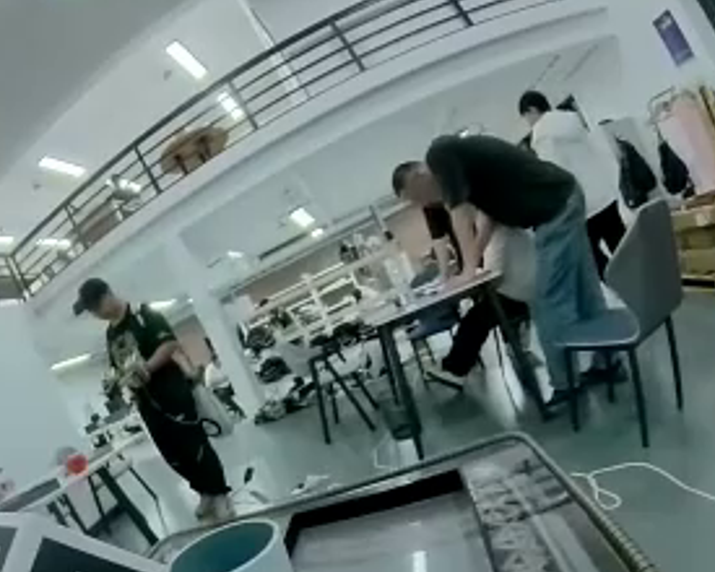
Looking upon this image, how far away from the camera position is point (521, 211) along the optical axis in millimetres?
1904

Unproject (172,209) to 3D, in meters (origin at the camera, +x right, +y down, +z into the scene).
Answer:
(-1.924, -0.930, 4.122)

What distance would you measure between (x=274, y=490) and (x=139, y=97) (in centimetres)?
625.8

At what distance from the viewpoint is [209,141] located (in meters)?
4.570

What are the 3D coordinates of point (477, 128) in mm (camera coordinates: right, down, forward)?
(1611, -2085, 5602)

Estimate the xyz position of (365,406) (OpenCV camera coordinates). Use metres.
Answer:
(0.091, 0.942, 3.127)

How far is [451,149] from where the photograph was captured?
6.379ft

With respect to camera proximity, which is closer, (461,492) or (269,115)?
(461,492)

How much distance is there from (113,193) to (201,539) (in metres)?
5.272

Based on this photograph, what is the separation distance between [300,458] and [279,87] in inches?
158.01

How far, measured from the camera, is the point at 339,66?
168.63 inches

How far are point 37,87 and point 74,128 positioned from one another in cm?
134.6

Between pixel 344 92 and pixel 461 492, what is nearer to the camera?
pixel 461 492

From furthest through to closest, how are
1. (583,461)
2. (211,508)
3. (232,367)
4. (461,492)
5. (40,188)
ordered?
(40,188), (232,367), (211,508), (583,461), (461,492)

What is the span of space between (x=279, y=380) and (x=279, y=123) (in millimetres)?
2730

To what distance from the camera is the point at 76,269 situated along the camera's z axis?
4.086 meters

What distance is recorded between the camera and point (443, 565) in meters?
0.307

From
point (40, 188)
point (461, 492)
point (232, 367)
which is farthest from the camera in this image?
point (40, 188)

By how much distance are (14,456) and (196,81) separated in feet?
20.330

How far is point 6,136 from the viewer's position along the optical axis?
4.225 metres

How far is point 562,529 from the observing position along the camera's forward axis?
332 millimetres

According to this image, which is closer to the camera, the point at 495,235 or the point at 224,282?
the point at 495,235

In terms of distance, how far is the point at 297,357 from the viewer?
8.746ft
